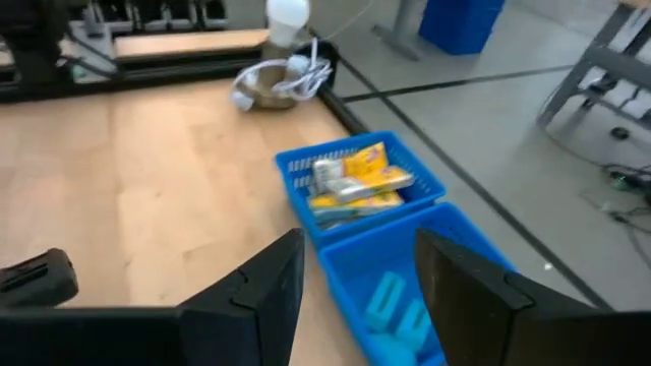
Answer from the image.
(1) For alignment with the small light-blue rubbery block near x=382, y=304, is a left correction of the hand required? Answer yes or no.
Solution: No
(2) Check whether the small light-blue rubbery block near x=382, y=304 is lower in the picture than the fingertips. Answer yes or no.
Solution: Yes
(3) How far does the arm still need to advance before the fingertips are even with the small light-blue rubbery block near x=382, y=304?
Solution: Around 139 mm
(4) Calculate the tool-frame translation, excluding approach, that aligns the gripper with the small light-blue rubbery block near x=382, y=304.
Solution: Right by 38 mm, then down by 144 mm
